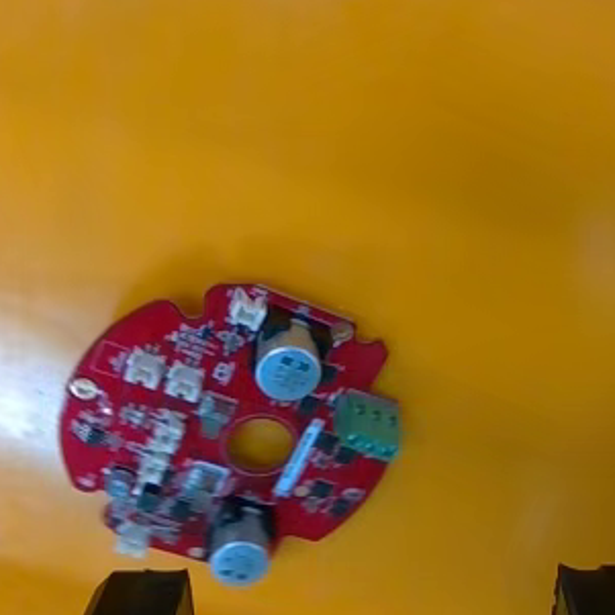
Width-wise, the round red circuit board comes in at 9.1 centimetres.
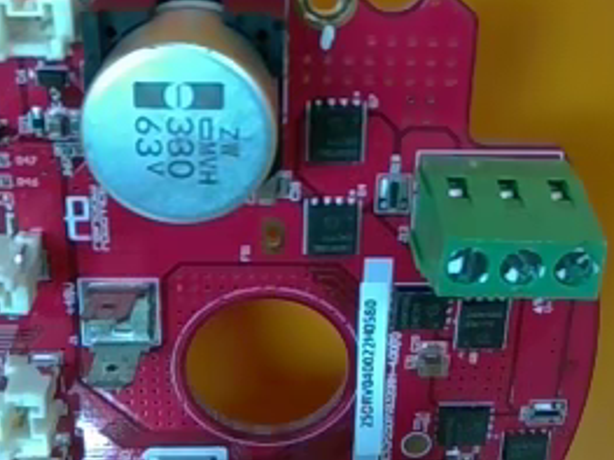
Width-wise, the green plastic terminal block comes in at 1.9 centimetres.
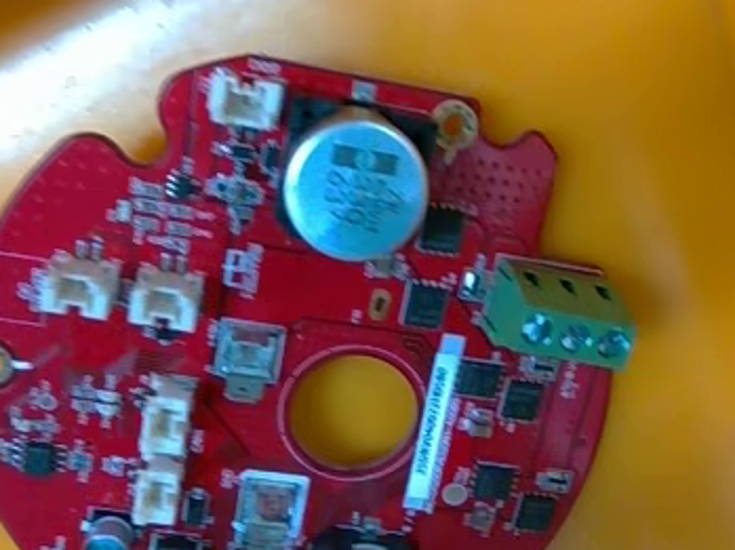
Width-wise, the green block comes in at 1.9 centimetres.
